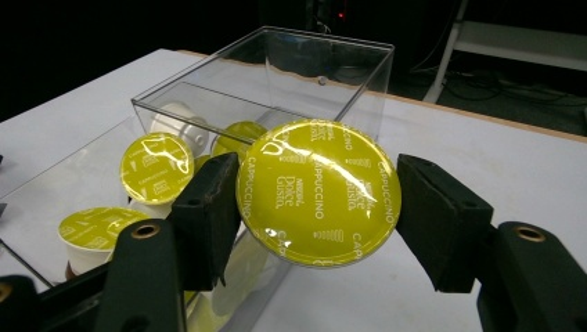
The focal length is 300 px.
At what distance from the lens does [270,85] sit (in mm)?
397

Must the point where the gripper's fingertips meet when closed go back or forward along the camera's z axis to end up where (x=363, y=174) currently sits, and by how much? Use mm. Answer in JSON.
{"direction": "back", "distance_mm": 25}

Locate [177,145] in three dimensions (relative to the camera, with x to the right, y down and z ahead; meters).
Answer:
(-0.083, -0.014, 0.216)

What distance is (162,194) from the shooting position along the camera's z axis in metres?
0.21

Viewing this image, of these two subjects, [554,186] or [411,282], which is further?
[554,186]

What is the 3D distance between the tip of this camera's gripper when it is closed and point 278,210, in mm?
35

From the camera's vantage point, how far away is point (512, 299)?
55mm

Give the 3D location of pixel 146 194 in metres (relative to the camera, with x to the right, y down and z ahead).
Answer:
(-0.102, 0.020, 0.208)

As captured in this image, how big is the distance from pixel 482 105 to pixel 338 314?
5.651 ft

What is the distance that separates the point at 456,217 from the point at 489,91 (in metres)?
1.98

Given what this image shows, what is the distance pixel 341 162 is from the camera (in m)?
0.09

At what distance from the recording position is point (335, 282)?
0.766ft

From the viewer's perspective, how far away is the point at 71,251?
0.16 metres

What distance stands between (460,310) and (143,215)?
23.3 centimetres

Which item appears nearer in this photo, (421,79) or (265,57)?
(265,57)

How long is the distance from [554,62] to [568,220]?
1607 millimetres

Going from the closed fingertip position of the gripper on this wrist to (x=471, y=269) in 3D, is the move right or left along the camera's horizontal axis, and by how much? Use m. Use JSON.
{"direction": "right", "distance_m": 0.033}

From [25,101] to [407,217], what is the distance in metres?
1.06

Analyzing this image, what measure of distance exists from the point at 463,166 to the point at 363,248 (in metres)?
0.30

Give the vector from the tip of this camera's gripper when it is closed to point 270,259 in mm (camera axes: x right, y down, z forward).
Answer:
(-23, 55, 85)

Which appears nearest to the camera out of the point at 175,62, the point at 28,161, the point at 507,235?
the point at 507,235

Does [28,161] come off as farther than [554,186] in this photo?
Yes

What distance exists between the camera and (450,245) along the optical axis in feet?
0.22

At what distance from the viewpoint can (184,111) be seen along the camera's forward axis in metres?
0.25

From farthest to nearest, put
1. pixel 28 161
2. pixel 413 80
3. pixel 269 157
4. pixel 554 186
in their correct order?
1. pixel 413 80
2. pixel 28 161
3. pixel 554 186
4. pixel 269 157

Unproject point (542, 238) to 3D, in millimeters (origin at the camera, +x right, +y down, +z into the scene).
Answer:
(52, 15, 62)

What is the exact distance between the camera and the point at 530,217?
0.27 metres
